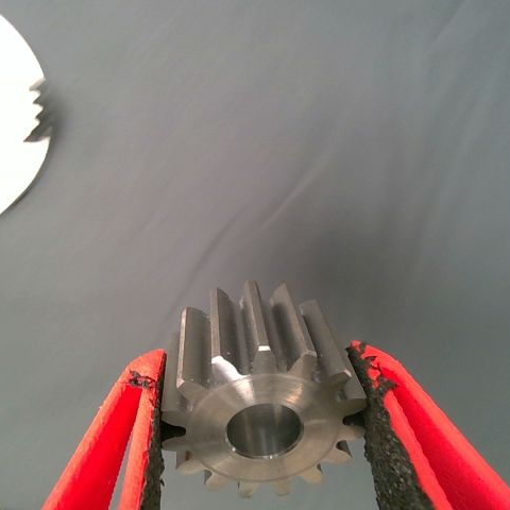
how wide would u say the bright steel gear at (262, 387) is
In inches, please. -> 1.6 inches.
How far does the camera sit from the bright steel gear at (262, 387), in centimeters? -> 7.7 centimeters.
